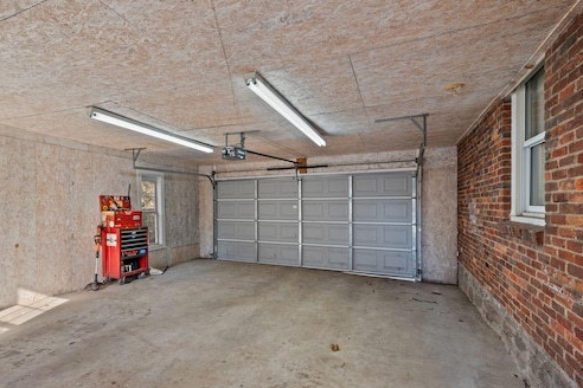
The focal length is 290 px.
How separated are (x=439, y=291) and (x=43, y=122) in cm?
665

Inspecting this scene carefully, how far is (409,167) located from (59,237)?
21.7 feet

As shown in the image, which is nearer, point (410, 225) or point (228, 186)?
point (410, 225)

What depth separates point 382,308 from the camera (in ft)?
14.2

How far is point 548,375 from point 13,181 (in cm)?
622

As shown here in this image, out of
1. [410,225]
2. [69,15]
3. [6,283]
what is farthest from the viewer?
[410,225]

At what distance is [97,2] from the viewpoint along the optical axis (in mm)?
1544

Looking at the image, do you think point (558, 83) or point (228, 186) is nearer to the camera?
point (558, 83)

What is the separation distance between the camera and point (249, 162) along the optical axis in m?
7.61

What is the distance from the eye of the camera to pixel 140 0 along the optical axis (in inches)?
61.1

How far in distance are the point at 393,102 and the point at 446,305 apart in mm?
3102

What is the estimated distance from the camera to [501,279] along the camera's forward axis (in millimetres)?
3339

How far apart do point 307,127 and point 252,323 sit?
103 inches

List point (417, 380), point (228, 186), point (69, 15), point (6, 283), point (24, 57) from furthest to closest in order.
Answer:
1. point (228, 186)
2. point (6, 283)
3. point (417, 380)
4. point (24, 57)
5. point (69, 15)

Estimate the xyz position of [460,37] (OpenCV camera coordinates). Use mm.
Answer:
(1111, -1046, 2150)

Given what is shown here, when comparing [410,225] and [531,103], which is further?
[410,225]

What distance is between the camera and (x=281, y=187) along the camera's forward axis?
24.3 ft

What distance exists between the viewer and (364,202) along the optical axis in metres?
6.69

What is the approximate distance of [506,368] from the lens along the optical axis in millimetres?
2726

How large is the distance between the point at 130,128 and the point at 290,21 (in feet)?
9.36

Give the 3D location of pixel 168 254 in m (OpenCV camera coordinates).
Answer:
(-3.10, 1.54, 6.93)

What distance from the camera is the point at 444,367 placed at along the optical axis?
2.72 meters

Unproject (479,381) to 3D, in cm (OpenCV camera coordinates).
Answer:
(152, 156, 251)
